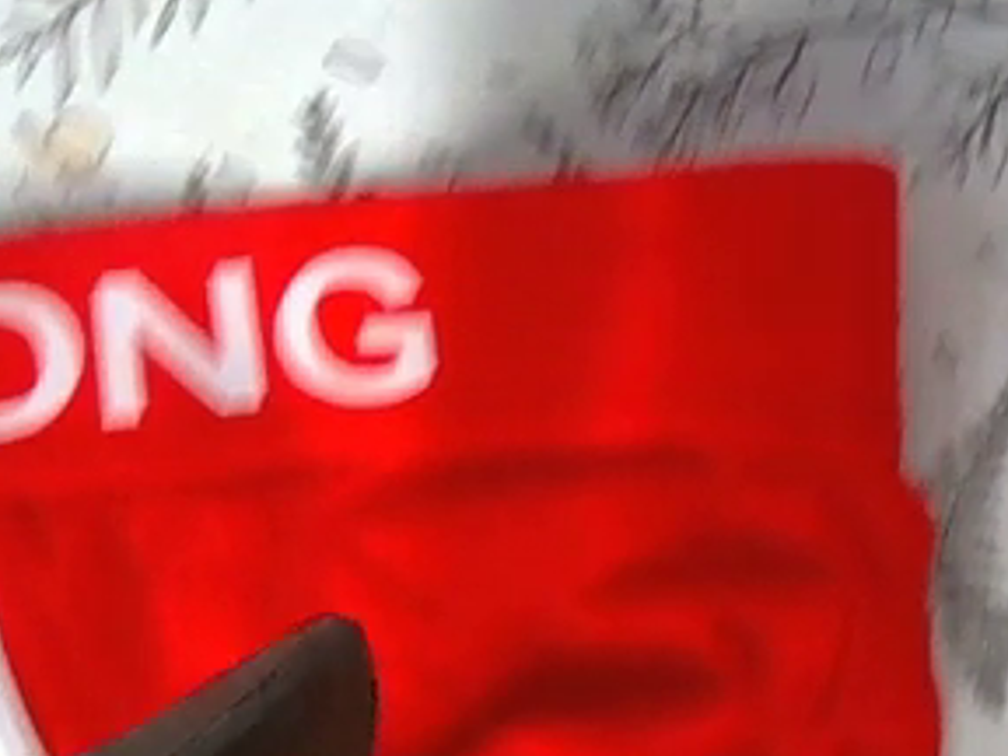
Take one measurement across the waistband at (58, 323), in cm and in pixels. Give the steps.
Physical size ≈ 3.6 cm
Opposite edges: (55, 229), (64, 487)
Size in pixels = √((64 − 55)² + (487 − 229)²) = 258 px
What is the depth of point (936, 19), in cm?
17.8
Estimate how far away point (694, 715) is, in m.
0.19
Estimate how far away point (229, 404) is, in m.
0.20
